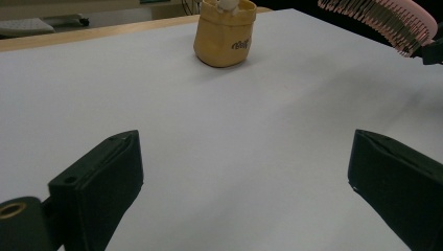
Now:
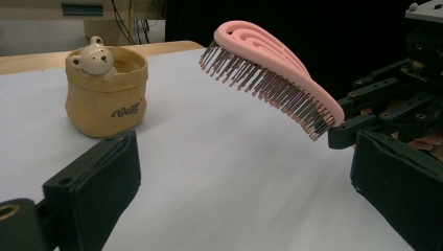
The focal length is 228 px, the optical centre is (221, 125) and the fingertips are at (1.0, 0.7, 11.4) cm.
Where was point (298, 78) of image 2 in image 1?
out of view
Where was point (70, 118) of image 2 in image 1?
[197, 54]
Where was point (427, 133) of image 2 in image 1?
out of view
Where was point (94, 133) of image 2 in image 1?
[217, 63]
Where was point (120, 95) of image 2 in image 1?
[239, 30]
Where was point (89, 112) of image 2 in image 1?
[216, 44]
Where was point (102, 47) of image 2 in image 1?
out of view
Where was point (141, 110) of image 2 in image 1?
[248, 47]
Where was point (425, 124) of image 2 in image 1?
out of view
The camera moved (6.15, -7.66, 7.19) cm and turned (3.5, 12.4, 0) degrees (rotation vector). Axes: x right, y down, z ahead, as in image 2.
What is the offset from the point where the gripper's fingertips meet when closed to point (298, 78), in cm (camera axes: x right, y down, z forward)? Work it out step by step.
Match in image 1: out of view, so can't triangulate
Depth ≈ 12.7 cm
Right of the camera = (x − centre x) × depth / focal length = (298 − 221) × 12.7 / 228 = 4.3 cm
Down from the camera = (y − centre y) × depth / focal length = (78 − 125) × 12.7 / 228 = -2.6 cm
From the fingertips = (right, down, depth) − fingertips = (4.3, -2.6, 12.7) − (1.0, 0.7, 11.4) = (3.3, -3.3, 1.3) cm
Would the fingertips close on that exact spot? no
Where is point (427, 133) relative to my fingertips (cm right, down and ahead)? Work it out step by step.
Match in image 1: out of view, so can't triangulate
Depth ≈ 17.9 cm
Right of the camera ≈ 16.4 cm
Down from the camera ≈ 0.6 cm
From the fingertips = (right, down, depth) − fingertips = (16.4, 0.6, 17.9) − (1.0, 0.7, 11.4) = (15.4, -0.1, 6.5) cm
Would the fingertips close on that exact spot? no
